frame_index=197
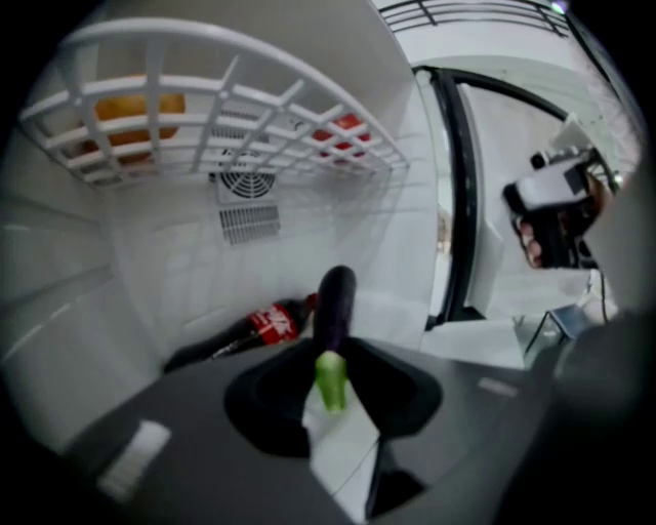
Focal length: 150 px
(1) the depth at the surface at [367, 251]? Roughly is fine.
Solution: 12 inches
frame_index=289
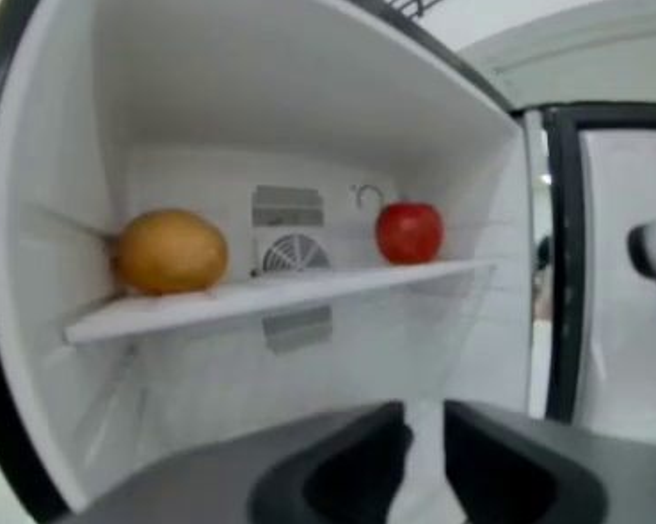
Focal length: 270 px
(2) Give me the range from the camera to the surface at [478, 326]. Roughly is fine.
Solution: 12 inches
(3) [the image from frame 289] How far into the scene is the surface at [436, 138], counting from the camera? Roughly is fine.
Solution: 11 inches
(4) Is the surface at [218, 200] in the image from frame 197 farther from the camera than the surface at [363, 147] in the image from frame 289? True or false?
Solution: false
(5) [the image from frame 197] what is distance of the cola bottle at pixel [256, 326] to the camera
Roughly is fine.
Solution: 7 inches
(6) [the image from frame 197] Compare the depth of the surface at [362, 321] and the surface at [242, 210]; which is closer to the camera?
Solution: the surface at [242, 210]
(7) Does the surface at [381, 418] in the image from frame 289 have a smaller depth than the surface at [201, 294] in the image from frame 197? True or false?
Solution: true
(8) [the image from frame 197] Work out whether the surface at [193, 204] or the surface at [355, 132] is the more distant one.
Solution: the surface at [193, 204]
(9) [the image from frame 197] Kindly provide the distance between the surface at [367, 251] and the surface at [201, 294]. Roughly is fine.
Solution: 11 inches
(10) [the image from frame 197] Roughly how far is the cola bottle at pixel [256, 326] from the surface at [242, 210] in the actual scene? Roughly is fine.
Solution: 6 inches
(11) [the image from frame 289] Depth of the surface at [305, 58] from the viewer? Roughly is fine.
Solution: 6 inches
